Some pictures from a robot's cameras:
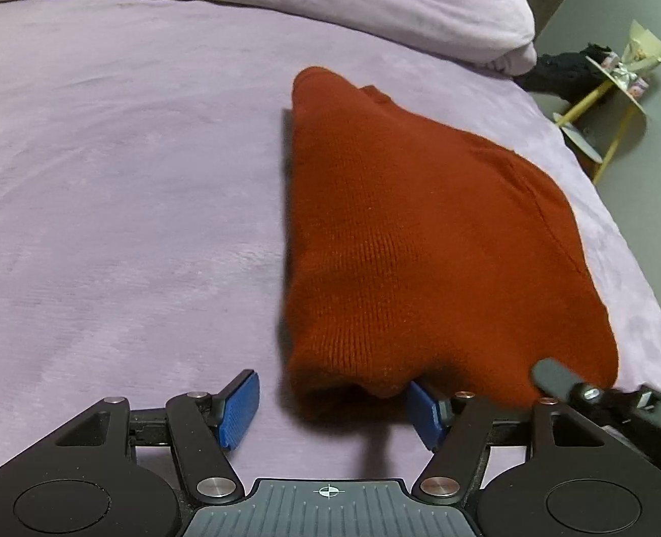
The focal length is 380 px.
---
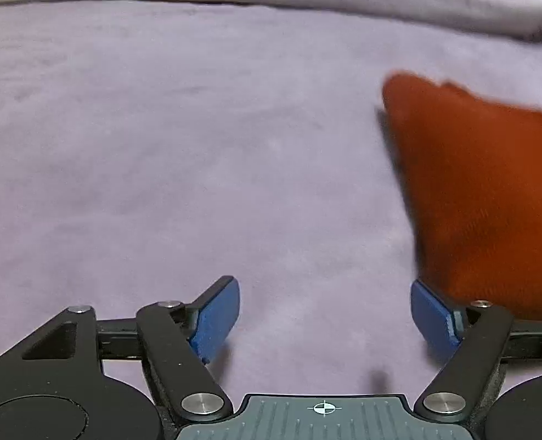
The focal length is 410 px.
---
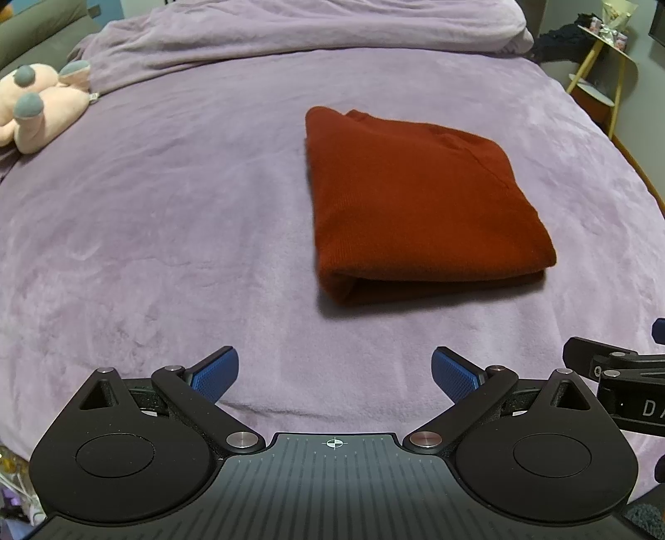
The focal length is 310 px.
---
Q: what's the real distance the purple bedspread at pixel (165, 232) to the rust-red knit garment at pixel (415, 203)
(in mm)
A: 260 mm
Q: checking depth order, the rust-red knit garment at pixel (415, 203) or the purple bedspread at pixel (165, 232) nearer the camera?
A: the rust-red knit garment
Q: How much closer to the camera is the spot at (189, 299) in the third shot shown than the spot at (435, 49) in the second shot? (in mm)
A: 248 mm
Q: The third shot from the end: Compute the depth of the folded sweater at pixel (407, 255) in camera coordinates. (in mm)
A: 143 mm
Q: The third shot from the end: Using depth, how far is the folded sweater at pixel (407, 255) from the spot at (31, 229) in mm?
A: 197 mm
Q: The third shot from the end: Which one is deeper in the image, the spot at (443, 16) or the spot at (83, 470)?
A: the spot at (443, 16)
